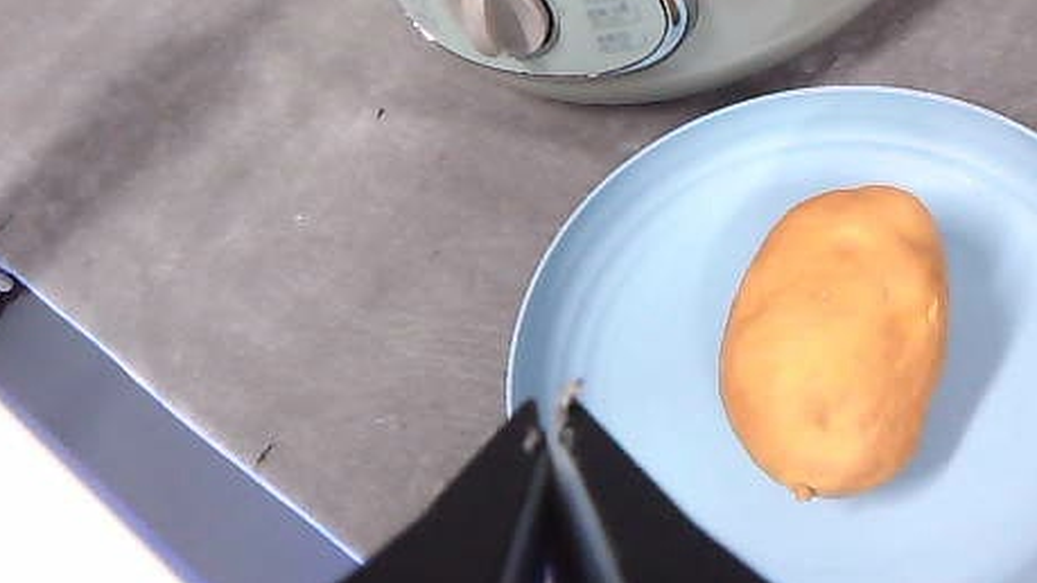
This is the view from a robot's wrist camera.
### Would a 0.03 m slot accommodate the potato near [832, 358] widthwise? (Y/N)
N

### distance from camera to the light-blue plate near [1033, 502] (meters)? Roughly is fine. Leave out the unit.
0.29

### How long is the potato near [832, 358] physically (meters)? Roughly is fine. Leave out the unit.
0.09

